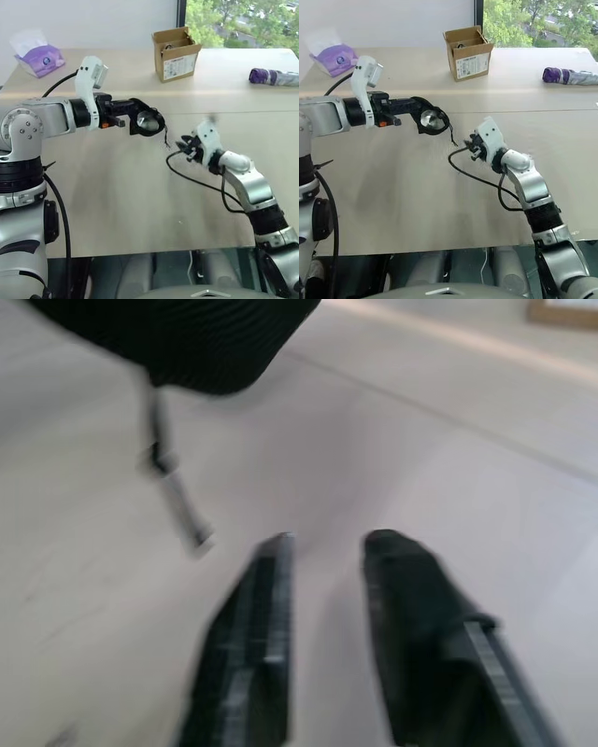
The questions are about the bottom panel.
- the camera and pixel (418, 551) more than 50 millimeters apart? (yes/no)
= Yes.
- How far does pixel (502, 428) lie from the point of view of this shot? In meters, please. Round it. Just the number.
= 0.17
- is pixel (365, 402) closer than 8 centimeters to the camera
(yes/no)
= No.
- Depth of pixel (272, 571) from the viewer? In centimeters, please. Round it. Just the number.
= 7
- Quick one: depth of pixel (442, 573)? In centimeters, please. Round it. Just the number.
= 7
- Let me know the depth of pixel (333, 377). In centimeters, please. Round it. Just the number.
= 21
